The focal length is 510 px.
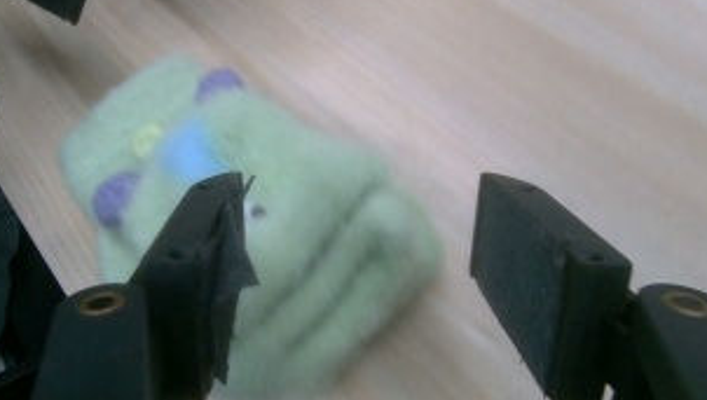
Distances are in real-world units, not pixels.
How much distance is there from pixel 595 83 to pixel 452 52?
4.9 cm

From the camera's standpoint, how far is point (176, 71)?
0.519ft

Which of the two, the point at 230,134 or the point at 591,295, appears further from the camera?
the point at 230,134

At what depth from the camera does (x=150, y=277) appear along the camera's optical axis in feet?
0.221

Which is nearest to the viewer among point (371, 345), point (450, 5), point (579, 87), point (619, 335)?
point (619, 335)

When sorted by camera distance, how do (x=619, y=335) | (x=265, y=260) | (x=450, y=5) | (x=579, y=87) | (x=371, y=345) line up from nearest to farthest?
(x=619, y=335)
(x=265, y=260)
(x=371, y=345)
(x=579, y=87)
(x=450, y=5)

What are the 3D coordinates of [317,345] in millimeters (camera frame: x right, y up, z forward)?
(-10, -37, 132)

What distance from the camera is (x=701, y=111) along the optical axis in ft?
0.548

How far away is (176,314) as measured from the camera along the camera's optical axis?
0.226ft

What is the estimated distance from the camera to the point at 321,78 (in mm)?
193

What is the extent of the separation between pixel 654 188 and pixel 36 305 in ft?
0.905

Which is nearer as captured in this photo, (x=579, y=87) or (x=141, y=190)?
(x=141, y=190)

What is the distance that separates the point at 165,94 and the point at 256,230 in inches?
2.29

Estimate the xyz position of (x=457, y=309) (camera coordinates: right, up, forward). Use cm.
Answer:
(3.0, -3.2, 15.5)

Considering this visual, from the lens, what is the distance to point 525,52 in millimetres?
184

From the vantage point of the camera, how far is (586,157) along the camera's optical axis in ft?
0.546

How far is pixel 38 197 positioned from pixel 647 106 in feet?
0.733

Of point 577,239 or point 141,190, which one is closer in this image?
point 577,239

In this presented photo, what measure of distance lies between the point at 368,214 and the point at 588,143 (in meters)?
0.079

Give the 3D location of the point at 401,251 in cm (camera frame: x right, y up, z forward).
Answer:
(1.3, -1.4, 14.0)

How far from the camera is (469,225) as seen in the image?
0.537 feet

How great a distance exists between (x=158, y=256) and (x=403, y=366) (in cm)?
10.0

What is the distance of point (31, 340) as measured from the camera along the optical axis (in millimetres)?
248
